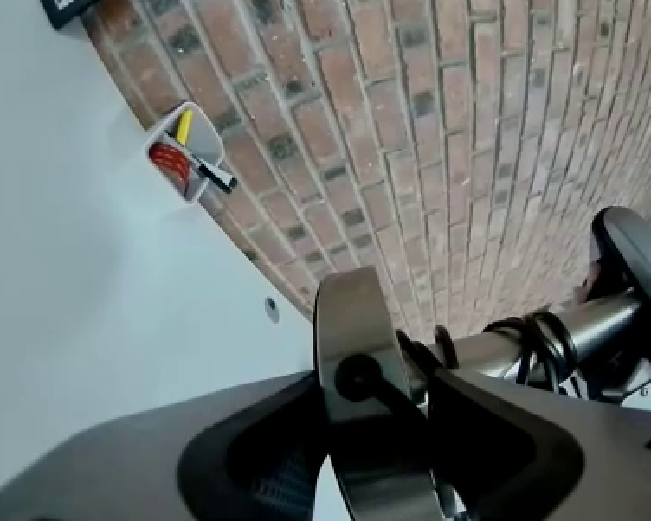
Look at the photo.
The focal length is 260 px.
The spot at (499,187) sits 0.49 metres from the camera.
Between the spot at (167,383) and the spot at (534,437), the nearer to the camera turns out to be the spot at (534,437).
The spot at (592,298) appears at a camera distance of 0.13 metres.
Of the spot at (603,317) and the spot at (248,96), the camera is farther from the spot at (248,96).
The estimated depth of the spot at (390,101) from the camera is 0.34 metres.
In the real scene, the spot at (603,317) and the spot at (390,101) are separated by 0.38 metres, point to point.
